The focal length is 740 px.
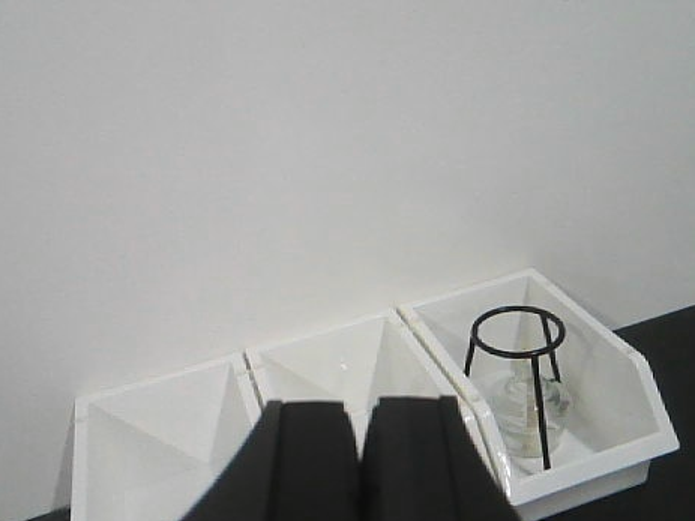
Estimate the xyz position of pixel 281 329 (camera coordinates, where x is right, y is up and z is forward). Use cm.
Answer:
(-6.5, -6.8, 72.4)

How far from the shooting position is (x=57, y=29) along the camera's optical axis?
561 mm

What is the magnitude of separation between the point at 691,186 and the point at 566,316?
0.236 m

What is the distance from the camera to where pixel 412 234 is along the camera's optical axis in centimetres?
72.7

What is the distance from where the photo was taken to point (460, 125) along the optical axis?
697 mm

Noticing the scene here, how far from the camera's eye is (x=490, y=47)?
0.674 meters

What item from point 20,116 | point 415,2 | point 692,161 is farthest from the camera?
point 692,161

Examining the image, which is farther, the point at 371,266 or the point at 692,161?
the point at 692,161

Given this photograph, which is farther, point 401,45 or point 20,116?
point 401,45

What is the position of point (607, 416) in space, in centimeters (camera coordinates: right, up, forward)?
(23.9, -14.4, 67.5)

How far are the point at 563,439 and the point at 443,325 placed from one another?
159mm

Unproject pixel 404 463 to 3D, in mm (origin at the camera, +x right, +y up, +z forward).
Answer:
(8, -27, 99)

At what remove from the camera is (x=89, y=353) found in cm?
67.1

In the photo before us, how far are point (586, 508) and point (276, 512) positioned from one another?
608mm

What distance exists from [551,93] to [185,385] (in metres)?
0.449

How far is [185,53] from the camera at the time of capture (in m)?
0.595

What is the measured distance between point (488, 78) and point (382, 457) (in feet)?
2.073

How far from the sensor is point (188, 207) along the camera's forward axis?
647 mm

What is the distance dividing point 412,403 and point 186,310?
23.20 inches

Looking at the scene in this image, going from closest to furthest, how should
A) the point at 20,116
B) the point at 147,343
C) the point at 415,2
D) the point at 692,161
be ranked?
the point at 20,116
the point at 415,2
the point at 147,343
the point at 692,161

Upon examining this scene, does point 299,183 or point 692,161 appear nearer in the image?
point 299,183

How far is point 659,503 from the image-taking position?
62.7 cm

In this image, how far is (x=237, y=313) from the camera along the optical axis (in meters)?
0.702
